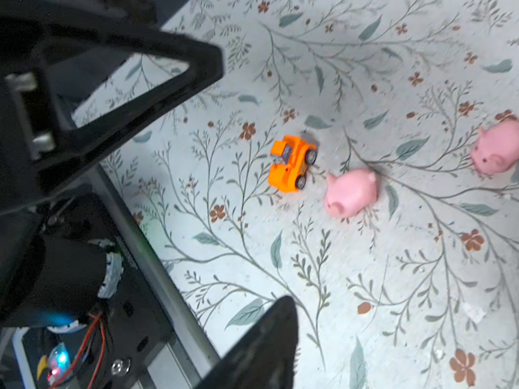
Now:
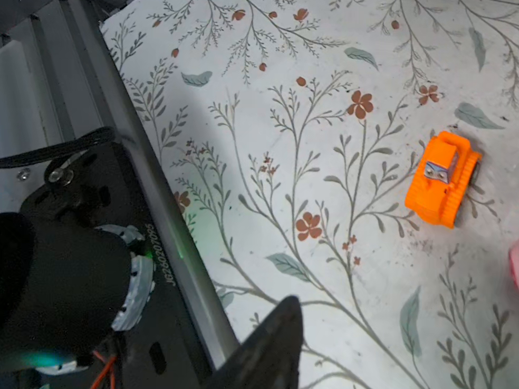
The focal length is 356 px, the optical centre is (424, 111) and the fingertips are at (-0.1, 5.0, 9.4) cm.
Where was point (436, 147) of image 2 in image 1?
[275, 145]
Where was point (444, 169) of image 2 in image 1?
[282, 156]
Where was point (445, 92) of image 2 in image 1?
[299, 111]
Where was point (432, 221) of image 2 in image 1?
[285, 190]
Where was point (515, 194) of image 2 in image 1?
[336, 164]
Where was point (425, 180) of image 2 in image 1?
[273, 166]
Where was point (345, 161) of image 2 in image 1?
[239, 168]
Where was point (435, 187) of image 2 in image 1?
[279, 168]
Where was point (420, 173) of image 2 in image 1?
[272, 163]
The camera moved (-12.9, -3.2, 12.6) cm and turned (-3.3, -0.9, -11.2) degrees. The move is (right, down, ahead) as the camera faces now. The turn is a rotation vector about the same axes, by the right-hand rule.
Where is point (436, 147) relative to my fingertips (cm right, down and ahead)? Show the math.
Same point in image 1: (275, 145)
Lens distortion: small
With the camera's turn undone = (275, 145) rotated by (3.3, 0.9, 11.2) degrees = (280, 96)
Shift in x = 280 - 436 = -156 px
Pixels from centre = 280 - 424 = -144 px
Depth = (focal length * move right - pixels from centre * move ahead) / shift = (356 * (-12.9) - (-144) * 12.6) / (-156) = (-4592.4 - (-1814.4)) / (-156) = -2778 / (-156) = 17.8 cm
Right of the camera = (x - centre x) * depth / focal length = (436 - 424) * 17.8 / 356 = 0.6 cm
Down from the camera = (y - centre y) * depth / focal length = (147 - 111) * 17.8 / 356 = 1.8 cm
From the fingertips = (right, down, depth) - fingertips = (0.6, 1.8, 17.8) - (-0.1, 5.0, 9.4) = (0.7, -3.2, 8.4) cm
Between the fingers? no
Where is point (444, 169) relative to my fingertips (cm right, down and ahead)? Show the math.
Same point in image 1: (282, 156)
Lens distortion: small
With the camera's turn undone = (282, 156) rotated by (3.3, 0.9, 11.2) degrees = (285, 108)
Shift in x = 285 - 444 = -159 px
Pixels from centre = 285 - 424 = -139 px
Depth = (focal length * move right - pixels from centre * move ahead) / shift = (356 * (-12.9) - (-139) * 12.6) / (-159) = (-4592.4 - (-1751.4)) / (-159) = -2841 / (-159) = 17.9 cm
Right of the camera ≈ 1.0 cm
Down from the camera ≈ 2.7 cm
From the fingertips = (right, down, depth) - fingertips = (1.0, 2.7, 17.9) - (-0.1, 5.0, 9.4) = (1.1, -2.3, 8.5) cm
Between the fingers? no
